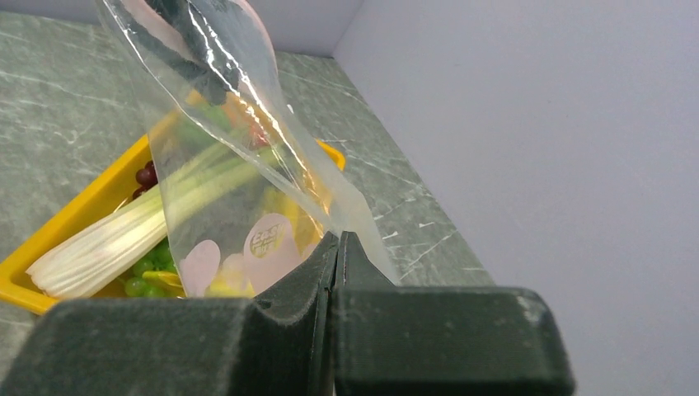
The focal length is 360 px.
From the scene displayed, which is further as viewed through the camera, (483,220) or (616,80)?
(483,220)

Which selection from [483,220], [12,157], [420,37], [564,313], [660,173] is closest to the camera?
[12,157]

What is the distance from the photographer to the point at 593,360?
1.905 feet

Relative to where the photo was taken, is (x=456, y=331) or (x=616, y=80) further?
(x=616, y=80)

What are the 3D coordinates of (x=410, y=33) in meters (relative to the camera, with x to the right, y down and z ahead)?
(0.118, -0.349, 0.765)

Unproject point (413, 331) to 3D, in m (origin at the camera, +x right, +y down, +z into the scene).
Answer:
(0.005, 0.012, 0.032)

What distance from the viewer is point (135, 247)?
333mm

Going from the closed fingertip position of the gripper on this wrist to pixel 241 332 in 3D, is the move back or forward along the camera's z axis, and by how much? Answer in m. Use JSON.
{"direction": "back", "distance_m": 0.116}

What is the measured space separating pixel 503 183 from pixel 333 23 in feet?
1.82

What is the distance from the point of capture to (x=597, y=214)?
554mm

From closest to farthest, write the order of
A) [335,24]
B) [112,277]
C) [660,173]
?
[112,277], [660,173], [335,24]

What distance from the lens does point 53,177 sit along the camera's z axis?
40.6cm

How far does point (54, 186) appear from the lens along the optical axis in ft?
1.31

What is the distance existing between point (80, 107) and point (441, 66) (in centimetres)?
61.4

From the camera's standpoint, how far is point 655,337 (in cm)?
51.8

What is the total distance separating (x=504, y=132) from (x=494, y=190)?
10.8cm

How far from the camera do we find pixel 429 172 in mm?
773

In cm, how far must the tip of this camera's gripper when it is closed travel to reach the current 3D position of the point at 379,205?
51.1

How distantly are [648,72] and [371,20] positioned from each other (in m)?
0.56

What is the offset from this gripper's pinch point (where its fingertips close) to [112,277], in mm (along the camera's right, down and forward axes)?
(-217, 55, 174)

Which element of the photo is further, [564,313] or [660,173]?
[564,313]

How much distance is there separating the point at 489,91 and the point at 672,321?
449 millimetres

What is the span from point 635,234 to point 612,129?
158mm

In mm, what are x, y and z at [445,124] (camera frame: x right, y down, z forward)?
(183, -146, 730)

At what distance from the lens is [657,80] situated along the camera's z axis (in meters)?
0.48

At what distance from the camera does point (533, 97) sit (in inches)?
23.64

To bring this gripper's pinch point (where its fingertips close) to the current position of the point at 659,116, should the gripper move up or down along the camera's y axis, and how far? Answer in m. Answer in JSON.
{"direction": "up", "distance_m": 0.128}
